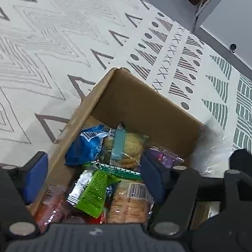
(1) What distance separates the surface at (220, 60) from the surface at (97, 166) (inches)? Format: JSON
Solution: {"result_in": 18.7}
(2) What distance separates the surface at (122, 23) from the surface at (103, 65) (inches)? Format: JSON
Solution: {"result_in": 5.6}
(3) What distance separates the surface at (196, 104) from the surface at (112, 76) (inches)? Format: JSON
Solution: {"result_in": 9.7}
